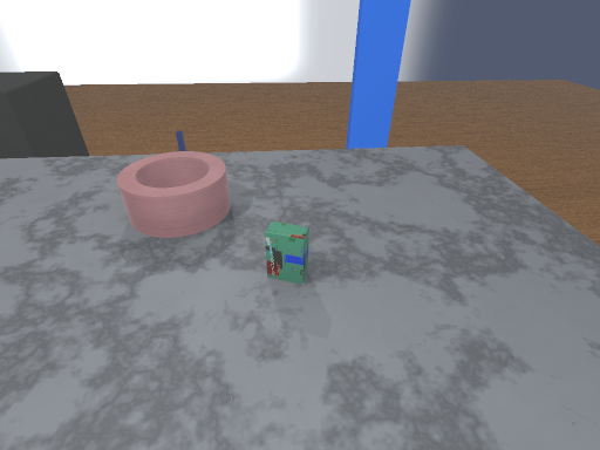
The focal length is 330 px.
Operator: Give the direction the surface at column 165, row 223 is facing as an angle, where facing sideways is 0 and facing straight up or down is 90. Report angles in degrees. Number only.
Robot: 0
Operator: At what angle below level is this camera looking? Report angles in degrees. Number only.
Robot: 35
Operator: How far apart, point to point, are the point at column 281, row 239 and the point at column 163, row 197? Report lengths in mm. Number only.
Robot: 130
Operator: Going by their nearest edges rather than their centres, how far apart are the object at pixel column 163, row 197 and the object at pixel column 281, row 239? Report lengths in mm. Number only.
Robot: 93
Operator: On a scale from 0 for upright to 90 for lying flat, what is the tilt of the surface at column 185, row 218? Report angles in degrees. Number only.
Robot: 0
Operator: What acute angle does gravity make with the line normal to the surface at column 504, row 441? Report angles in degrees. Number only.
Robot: 0
